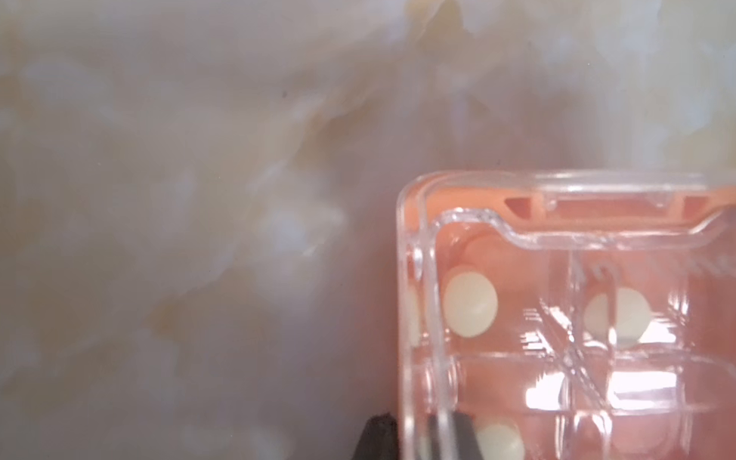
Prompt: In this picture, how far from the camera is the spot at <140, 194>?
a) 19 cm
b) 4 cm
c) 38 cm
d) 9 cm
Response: d

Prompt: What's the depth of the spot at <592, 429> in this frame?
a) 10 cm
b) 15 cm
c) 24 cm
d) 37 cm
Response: a

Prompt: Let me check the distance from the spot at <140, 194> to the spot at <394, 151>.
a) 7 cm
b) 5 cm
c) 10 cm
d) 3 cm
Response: b

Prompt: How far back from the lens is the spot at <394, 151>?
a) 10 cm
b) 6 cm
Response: a

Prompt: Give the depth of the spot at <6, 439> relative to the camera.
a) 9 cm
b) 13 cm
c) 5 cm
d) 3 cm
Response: a

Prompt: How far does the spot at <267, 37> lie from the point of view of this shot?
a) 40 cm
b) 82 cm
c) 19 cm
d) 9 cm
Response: d

